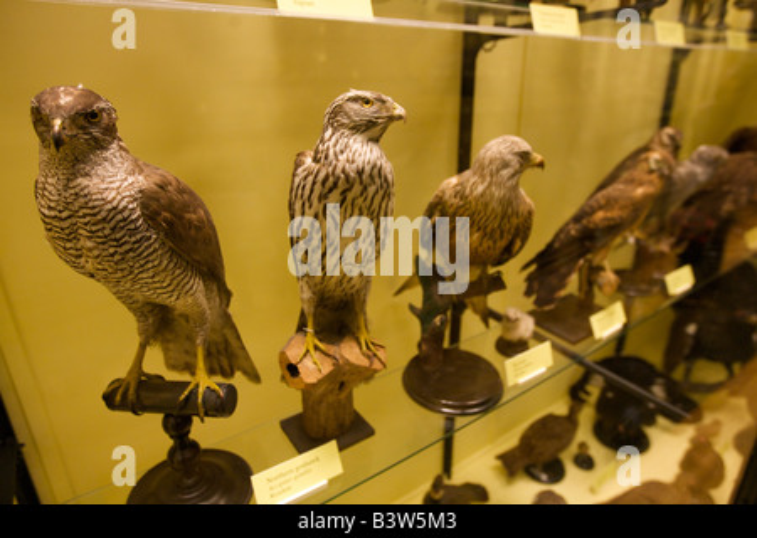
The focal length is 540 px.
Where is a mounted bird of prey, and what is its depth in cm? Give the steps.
Position in the image: (137, 237)
Edge pixels: (42, 93), (217, 389)
Apparent size = √((217 − 42)² + (389 − 93)²) = 344 px
Real size ≈ 47.2 cm
Distance from the camera = focal length × real size / apparent size = 540 × 47.2 / 344 = 74.1 cm
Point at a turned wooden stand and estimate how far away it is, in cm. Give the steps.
Position in the image: (327, 392)
Edge pixels: (322, 443), (333, 340)
Apparent size = √((333 − 322)² + (443 − 340)²) = 104 px
Real size ≈ 19.0 cm
Distance from the camera = focal length × real size / apparent size = 540 × 19.0 / 104 = 98.7 cm
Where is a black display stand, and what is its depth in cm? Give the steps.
Position in the image: (185, 451)
Edge pixels: (147, 380), (219, 503)
Apparent size = √((219 − 147)² + (503 − 380)²) = 143 px
Real size ≈ 25.4 cm
Distance from the camera = focal length × real size / apparent size = 540 × 25.4 / 143 = 95.9 cm
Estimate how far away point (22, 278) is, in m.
0.912
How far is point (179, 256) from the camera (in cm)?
79.3
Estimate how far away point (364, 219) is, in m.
0.829
